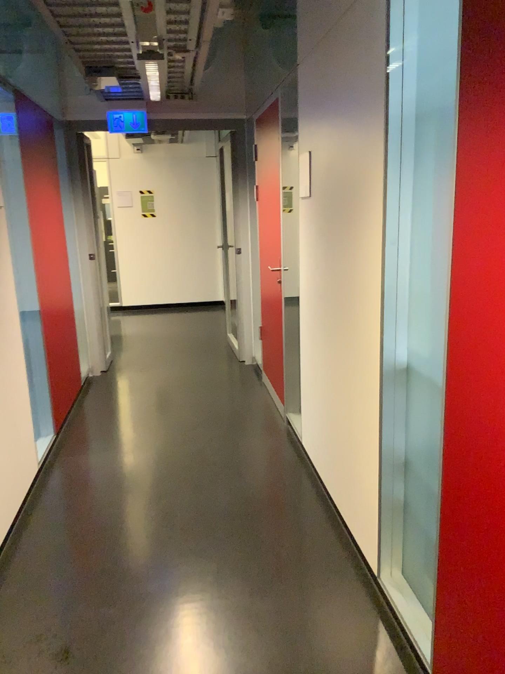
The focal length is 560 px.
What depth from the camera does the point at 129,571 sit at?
7.57 ft

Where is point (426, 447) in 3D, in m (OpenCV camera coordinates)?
(0.61, 0.41, 1.96)

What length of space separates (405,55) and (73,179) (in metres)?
3.25

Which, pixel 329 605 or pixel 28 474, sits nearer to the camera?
pixel 329 605

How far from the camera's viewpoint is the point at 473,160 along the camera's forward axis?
4.12ft

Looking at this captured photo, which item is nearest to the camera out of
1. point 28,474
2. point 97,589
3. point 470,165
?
point 470,165

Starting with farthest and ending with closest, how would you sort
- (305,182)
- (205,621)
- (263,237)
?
(263,237) → (305,182) → (205,621)

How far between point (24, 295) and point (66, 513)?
1119 millimetres

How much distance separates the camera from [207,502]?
282 centimetres

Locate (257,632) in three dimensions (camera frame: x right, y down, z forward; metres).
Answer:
(0.02, 1.06, 1.96)

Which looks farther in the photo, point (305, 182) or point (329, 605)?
point (305, 182)

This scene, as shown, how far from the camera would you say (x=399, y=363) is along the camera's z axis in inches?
76.3

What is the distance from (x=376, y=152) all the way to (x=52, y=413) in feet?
8.51

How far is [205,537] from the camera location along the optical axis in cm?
252

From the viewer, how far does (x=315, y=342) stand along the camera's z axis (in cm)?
320

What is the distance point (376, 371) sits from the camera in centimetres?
197

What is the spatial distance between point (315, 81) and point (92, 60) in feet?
5.27

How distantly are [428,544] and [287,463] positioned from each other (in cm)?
125

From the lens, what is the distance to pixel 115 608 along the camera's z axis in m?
2.10

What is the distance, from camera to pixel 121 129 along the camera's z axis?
461 cm

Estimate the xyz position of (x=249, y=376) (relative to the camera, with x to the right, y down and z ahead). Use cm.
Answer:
(-1, 41, 488)

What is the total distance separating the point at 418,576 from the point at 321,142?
5.94 ft
